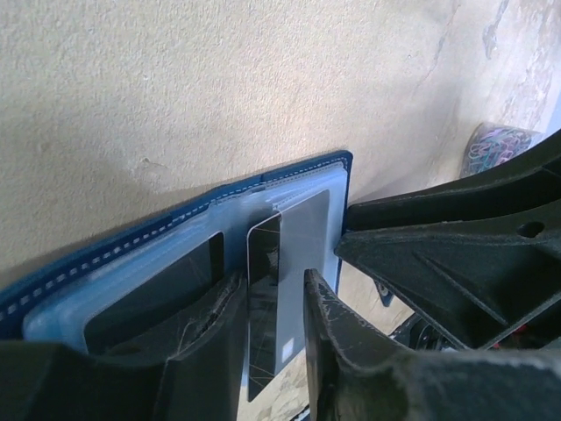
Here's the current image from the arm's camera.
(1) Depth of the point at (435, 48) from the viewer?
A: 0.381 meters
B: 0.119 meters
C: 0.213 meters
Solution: C
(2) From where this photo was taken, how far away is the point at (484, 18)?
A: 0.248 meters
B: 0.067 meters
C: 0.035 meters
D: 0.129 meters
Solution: A
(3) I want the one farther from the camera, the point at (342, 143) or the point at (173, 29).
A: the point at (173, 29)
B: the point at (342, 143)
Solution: B
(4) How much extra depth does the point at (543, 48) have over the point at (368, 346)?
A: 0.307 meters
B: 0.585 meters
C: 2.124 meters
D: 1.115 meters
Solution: A
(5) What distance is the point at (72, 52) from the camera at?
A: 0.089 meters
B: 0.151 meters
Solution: A
